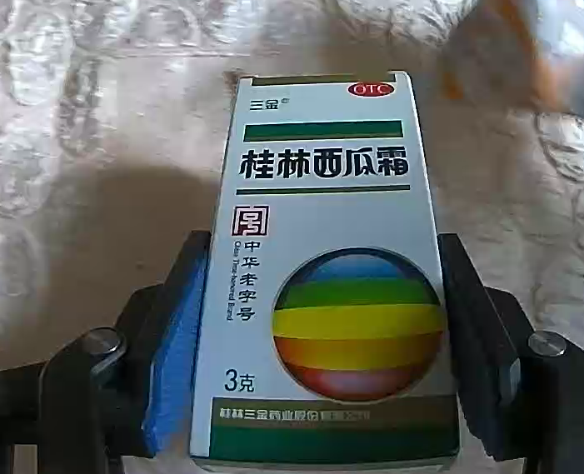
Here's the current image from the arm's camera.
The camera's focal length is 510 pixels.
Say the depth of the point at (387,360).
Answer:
The depth is 9.4cm.
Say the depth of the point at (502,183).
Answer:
The depth is 18.5cm.
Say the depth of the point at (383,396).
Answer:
The depth is 9.2cm.
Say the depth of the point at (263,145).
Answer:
The depth is 12.5cm.
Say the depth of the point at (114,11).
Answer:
The depth is 19.0cm.
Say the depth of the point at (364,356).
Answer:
The depth is 9.5cm.
